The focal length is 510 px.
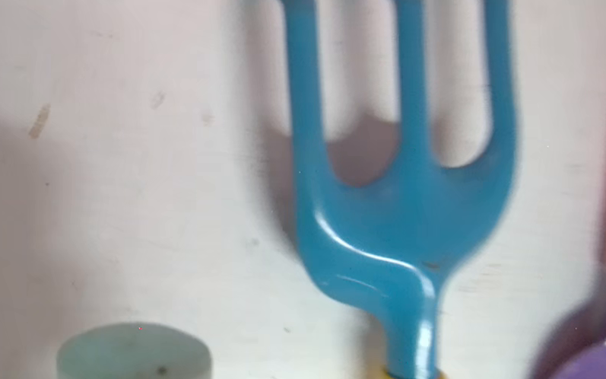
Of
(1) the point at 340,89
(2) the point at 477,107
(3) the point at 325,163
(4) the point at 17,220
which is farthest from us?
(2) the point at 477,107

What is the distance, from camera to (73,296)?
0.112 m

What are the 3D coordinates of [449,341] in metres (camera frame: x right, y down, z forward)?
(0.044, 0.047, 0.189)

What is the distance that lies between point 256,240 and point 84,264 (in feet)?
0.156

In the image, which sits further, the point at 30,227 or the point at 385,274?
the point at 385,274

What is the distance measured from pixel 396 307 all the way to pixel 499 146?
0.165ft

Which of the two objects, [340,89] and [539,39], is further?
[539,39]

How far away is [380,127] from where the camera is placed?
165 millimetres

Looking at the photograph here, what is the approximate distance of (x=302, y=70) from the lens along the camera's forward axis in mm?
124

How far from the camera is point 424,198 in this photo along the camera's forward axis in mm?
147

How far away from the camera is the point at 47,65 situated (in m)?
0.106

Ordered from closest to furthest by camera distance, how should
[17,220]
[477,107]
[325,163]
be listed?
[17,220] < [325,163] < [477,107]

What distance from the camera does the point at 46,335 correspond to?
0.356ft

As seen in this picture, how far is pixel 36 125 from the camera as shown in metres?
0.105

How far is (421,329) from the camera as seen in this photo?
150 mm

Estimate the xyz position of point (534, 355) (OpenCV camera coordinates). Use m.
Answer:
(0.076, 0.056, 0.215)

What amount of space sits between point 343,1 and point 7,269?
0.112 metres

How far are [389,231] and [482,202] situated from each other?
3.2 centimetres

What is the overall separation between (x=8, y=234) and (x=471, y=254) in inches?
4.79

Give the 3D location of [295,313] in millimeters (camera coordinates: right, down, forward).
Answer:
(-3, 33, 151)

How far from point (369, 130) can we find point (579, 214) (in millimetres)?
101

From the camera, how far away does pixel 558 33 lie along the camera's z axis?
211 millimetres

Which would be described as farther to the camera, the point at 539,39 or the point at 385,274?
the point at 539,39
